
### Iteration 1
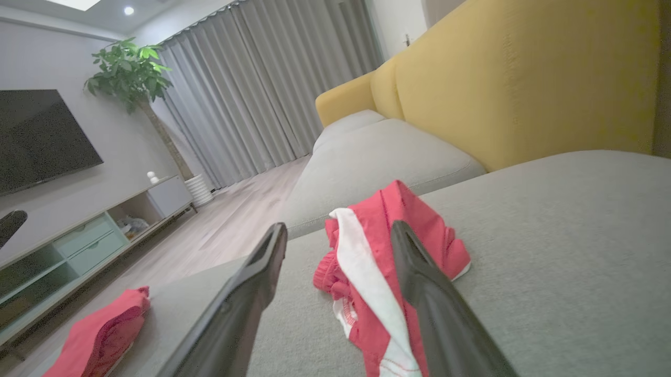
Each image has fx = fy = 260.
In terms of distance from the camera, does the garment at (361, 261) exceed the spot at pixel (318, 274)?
no
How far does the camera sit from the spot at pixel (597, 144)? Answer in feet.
1.6 feet

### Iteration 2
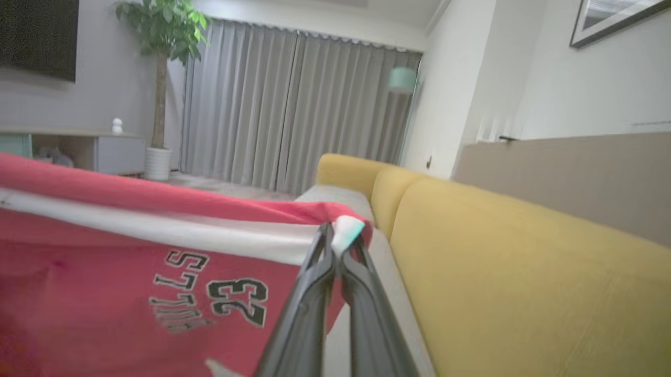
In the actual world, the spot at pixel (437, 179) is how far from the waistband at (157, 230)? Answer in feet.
3.9 feet
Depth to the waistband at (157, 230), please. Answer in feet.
0.4 feet
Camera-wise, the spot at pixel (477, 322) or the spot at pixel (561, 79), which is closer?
the spot at pixel (477, 322)
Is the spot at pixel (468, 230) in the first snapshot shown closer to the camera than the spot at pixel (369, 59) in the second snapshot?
yes
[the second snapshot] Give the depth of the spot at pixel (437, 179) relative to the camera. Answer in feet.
3.9 feet
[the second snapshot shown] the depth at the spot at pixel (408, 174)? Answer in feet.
5.1 feet
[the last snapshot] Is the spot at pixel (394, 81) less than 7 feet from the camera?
no
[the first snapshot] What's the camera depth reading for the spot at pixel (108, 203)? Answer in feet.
7.8 feet
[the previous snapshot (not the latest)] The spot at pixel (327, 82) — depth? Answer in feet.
11.2 feet
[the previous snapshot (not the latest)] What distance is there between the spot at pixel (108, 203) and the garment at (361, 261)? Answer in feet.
10.1 feet
